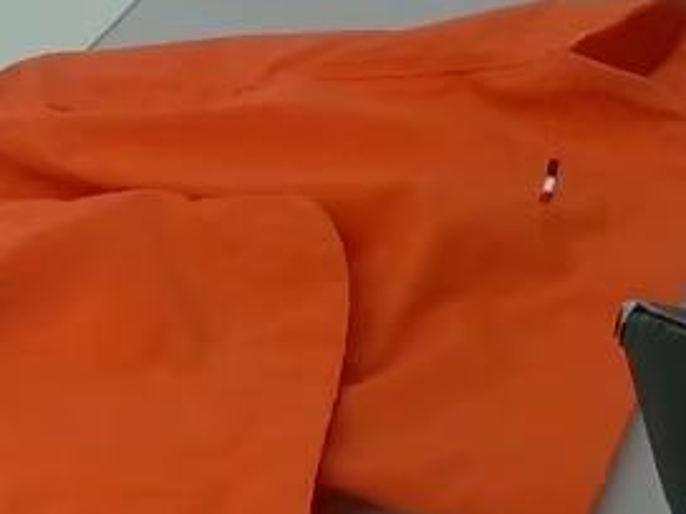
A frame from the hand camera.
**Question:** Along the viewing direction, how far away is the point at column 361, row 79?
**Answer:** The point at column 361, row 79 sits about 40.1 cm away.

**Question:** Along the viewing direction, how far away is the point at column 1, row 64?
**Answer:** The point at column 1, row 64 sits about 51.3 cm away.

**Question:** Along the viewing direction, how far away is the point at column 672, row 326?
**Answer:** The point at column 672, row 326 sits about 10.2 cm away.

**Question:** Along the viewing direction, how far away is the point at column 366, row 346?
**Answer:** The point at column 366, row 346 sits about 29.8 cm away.

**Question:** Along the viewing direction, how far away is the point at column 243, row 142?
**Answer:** The point at column 243, row 142 sits about 38.7 cm away.

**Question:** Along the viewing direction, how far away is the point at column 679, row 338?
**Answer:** The point at column 679, row 338 sits about 9.9 cm away.

